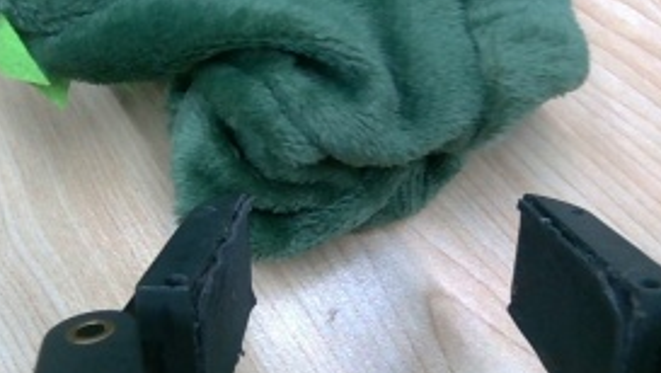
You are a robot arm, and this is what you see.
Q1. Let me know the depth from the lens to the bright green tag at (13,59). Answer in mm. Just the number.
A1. 115

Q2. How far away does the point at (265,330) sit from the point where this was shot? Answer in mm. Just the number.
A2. 127

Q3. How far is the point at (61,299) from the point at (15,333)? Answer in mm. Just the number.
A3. 12

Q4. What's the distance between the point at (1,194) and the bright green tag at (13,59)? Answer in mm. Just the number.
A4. 42

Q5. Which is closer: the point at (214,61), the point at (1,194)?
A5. point at (214,61)

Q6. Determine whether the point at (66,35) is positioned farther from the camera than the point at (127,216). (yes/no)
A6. No.

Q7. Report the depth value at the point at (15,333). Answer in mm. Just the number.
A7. 124

